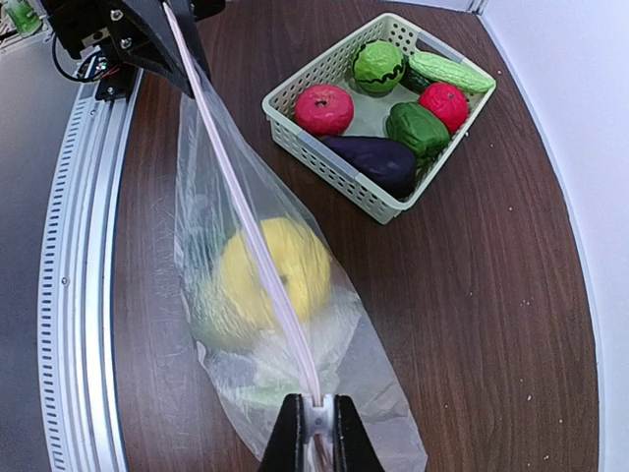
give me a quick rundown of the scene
A clear plastic bag with a pink strip along its top is stretched over a dark wood-look surface, with a round yellow item visible inside. Behind it is a white perforated basket of what look like toy fruits and vegetables, including an eggplant and a green pepper. There's a metal rail on the left and a white edge on the right.

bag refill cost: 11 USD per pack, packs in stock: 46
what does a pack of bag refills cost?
11 USD per pack

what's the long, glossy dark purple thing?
It's an eggplant, probably a toy or fake one.

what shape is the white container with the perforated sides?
It's rectangular with rounded corners.

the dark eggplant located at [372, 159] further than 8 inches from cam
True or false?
True

